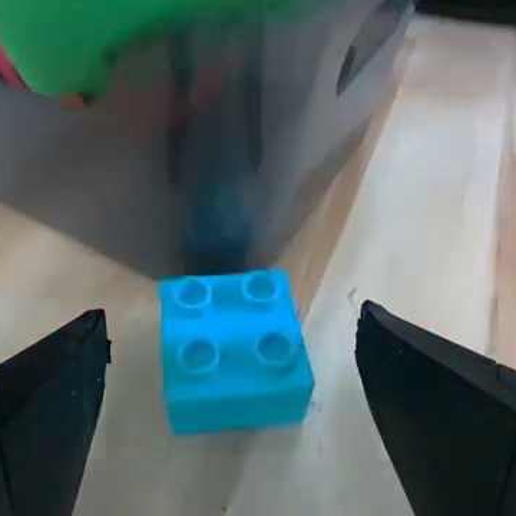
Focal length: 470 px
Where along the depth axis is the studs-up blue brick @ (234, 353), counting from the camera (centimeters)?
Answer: 10
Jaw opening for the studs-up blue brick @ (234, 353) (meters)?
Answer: 0.03
